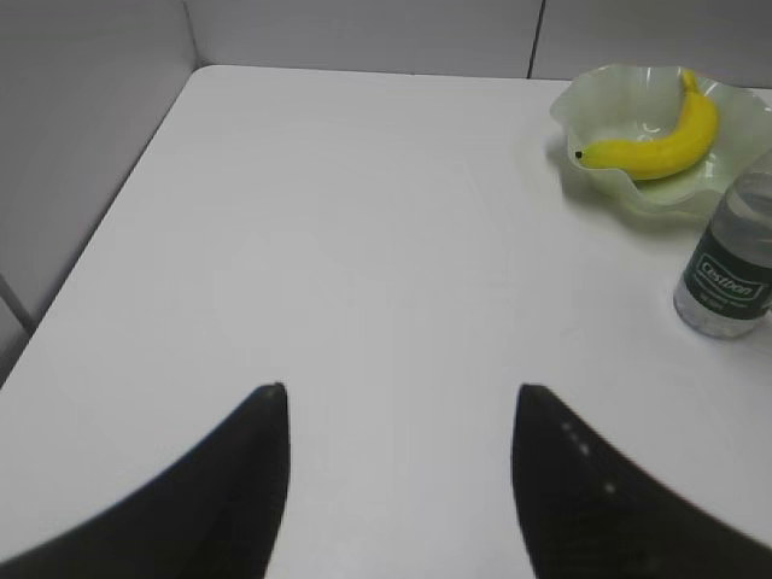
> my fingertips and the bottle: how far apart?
0.369 m
